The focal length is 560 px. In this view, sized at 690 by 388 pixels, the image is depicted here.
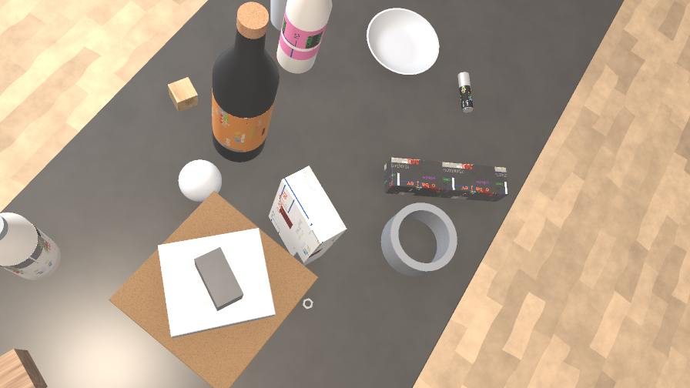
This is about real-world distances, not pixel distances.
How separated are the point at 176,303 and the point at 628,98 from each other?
5.620ft

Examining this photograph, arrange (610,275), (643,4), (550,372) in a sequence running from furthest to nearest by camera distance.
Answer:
(643,4) > (610,275) > (550,372)

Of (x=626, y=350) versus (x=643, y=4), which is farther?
(x=643, y=4)

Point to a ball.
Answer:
[199,180]

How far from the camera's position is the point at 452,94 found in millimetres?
919

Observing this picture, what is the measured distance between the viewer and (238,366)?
2.135 ft

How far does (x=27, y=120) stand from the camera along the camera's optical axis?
4.571 feet

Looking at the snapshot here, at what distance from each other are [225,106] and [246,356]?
0.960 feet

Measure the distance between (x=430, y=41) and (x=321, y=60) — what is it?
0.613 ft

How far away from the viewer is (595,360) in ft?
5.054

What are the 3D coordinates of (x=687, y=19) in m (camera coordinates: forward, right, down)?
(2.016, 1.234, -0.629)

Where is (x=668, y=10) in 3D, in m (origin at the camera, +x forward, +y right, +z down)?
(2.008, 1.160, -0.659)

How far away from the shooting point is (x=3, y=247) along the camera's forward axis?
1.881ft

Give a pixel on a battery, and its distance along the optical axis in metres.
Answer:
[465,92], 0.905 metres

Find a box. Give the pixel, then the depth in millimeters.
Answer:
(445, 179), 825 millimeters

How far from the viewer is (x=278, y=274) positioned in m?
0.693

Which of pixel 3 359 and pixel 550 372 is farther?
pixel 550 372

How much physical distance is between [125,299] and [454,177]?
18.81 inches

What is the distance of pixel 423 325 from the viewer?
2.600 ft

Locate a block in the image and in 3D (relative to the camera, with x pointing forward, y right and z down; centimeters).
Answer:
(219, 279), at (60.7, -13.7, 9.2)

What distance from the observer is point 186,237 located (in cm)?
68.1
